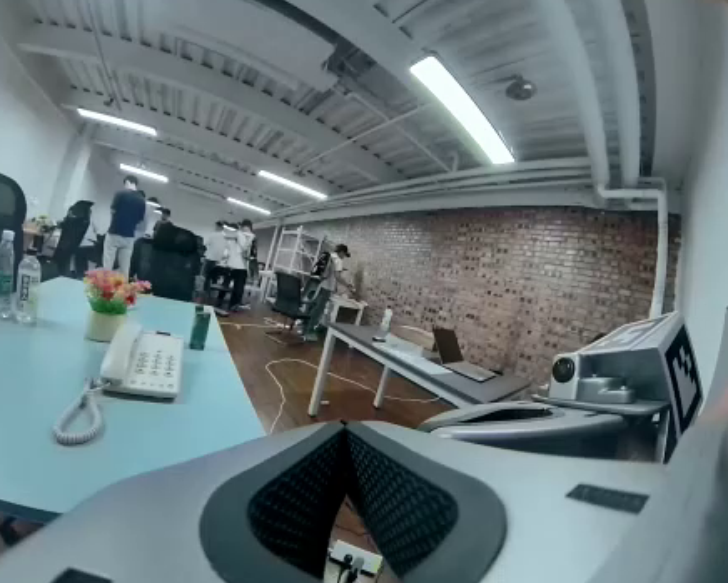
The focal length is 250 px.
less depth (the spot at (378, 159) vs the telephone at (142, 363)) = the telephone at (142, 363)
sensor-to-spot at (398, 418) distance = 2.06 m
farther from lens, the spot at (416, 201) or the spot at (475, 243) = the spot at (416, 201)
farther from lens, the spot at (244, 152) or the spot at (453, 194) = the spot at (244, 152)
distance between the spot at (378, 159) and the telephone at (142, 363) = 3.82 m
the spot at (244, 152) to the spot at (475, 243) straight line = 3.96 m
distance from camera to the spot at (441, 269) = 3.17 m
